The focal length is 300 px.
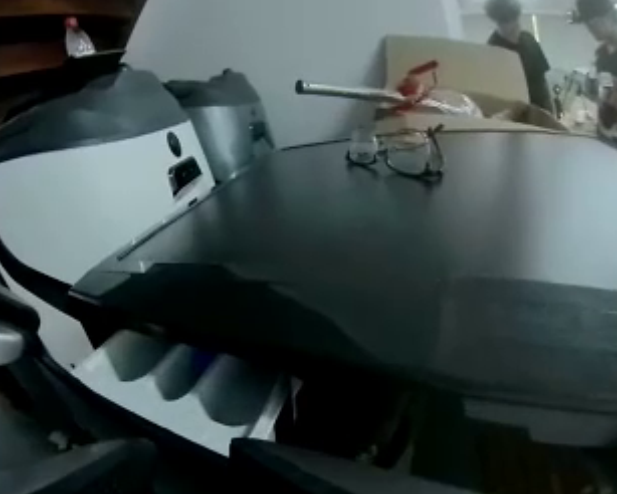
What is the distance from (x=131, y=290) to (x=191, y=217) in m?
0.14

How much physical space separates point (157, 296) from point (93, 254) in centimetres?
33.2

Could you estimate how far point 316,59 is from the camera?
136.3 centimetres

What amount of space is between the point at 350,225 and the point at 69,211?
16.40 inches

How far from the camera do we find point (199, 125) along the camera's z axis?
0.96m

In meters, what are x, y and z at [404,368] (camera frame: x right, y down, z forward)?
(0.037, 0.043, 0.111)

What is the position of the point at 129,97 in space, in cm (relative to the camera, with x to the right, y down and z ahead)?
(-29.2, -28.1, 45.3)

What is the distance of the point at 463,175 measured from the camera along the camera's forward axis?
1.023 feet

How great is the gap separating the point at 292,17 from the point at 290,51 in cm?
15.5

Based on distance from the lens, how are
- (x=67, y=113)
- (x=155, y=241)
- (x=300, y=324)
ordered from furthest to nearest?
(x=67, y=113) → (x=155, y=241) → (x=300, y=324)

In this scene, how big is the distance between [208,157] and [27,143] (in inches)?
28.14

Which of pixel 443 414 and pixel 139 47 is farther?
pixel 139 47

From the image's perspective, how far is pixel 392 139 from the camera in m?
0.50

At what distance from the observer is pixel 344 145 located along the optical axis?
21.27 inches

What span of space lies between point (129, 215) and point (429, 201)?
420mm

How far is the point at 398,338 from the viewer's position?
125mm

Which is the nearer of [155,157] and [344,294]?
[344,294]

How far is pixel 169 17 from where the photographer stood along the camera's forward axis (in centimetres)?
126.9

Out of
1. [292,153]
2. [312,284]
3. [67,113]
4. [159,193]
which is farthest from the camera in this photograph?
[292,153]

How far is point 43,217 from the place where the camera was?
1.161 ft

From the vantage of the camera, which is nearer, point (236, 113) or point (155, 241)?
point (155, 241)

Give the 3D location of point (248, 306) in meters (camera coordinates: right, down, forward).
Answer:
(-0.030, 0.031, 0.154)

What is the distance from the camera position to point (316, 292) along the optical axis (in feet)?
0.53
